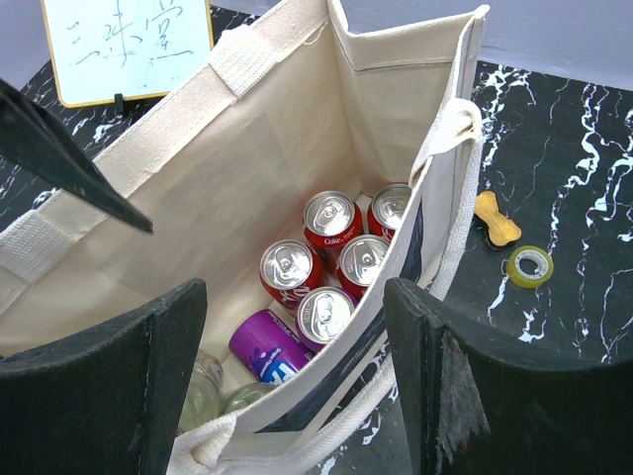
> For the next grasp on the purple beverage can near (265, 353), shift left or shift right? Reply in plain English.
Left for the purple beverage can near (265, 353).
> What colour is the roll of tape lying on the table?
Yellow
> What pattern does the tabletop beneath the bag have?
It has a marble-like pattern of white veins on a black background.
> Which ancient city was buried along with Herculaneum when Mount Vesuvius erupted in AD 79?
Pompeii was buried in that eruption.
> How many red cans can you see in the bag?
Four red cans
